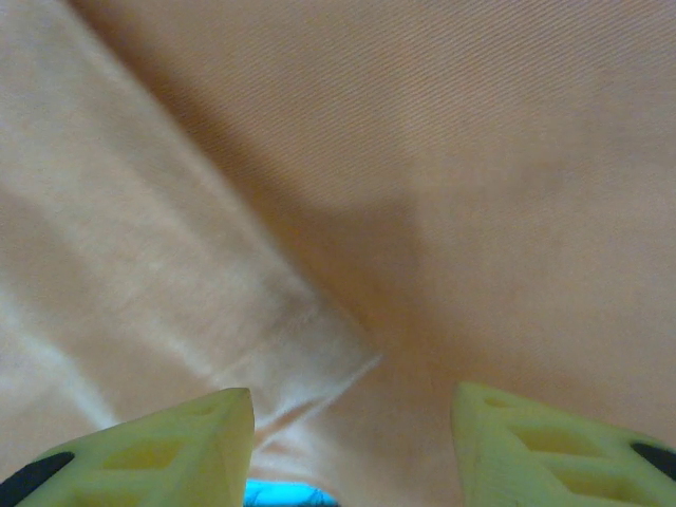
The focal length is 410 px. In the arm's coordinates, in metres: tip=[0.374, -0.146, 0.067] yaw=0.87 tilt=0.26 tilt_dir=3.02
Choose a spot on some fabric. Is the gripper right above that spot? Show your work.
Fabric: pixel (458, 163)
Going straight down, the gripper lands at: (369, 319)
Offset right in the picture ≈ 0.028 m
Offset up in the picture ≈ 0.052 m
Picture right, in the arm's axes = (cos(yaw), sin(yaw)) = (cos(0.87), sin(0.87)) = (0.645, 0.764)
Picture up, in the arm's axes = (-sin(yaw), cos(yaw)) = (-0.764, 0.645)
Move = offset right * picture right + offset up * picture up = 0.028 * (0.645, 0.764) + 0.052 * (-0.764, 0.645) = (-0.022, 0.055) m
New position = tip + move = (0.374, -0.146) + (-0.022, 0.055) = (0.352, -0.091) m
Distance to move = sqrt((-0.022)^2 + 0.055^2) = 0.059 m
Lined up (within 0.02 m)? 0.059 >= 0.02, so no
